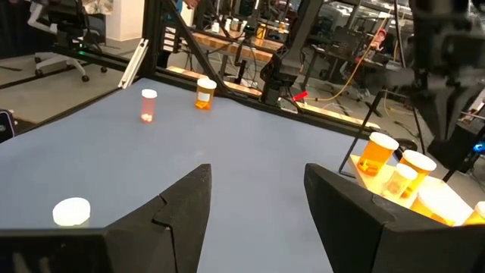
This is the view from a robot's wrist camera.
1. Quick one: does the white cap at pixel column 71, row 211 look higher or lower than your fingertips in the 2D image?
In the 2D image, the white cap at pixel column 71, row 211 appears lower than the fingertips.
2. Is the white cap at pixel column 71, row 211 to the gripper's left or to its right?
Going by the photo, left.
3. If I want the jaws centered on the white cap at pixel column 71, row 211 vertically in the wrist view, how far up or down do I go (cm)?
The white cap at pixel column 71, row 211 is 7.8 cm down.
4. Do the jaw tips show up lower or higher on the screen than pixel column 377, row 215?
The jaw tips are higher in the photo.
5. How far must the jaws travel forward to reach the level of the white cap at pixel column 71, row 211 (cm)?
7.4 cm forward.
